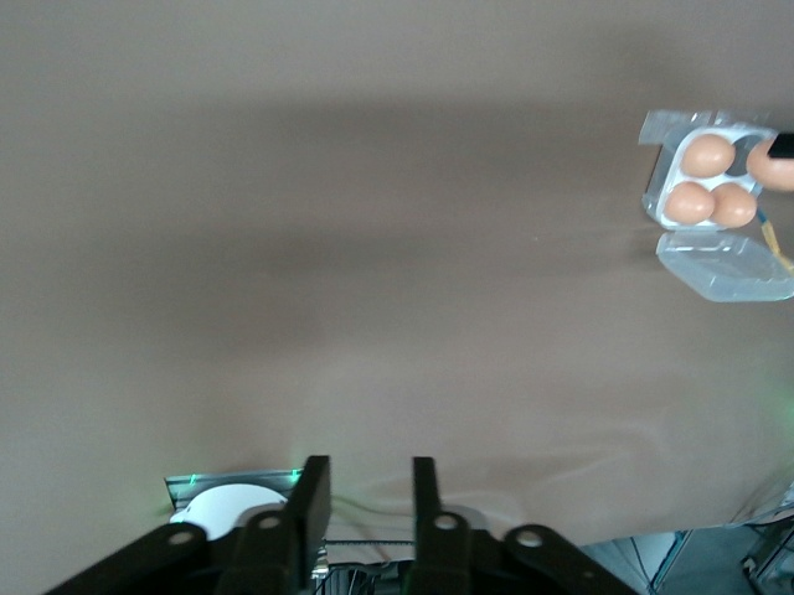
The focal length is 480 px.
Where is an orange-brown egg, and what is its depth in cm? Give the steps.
Location: (690, 203)
Edge pixels: (669, 194), (710, 214)
Apparent span = √((710 − 669)² + (214 − 194)²) = 46 px
Actual span ≈ 4.2 cm
Depth = focal length × actual span ÷ apparent span = 480 × 4.2 ÷ 46 = 43.8 cm
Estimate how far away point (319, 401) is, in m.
0.593
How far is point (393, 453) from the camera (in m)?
0.661
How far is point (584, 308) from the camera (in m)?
0.569
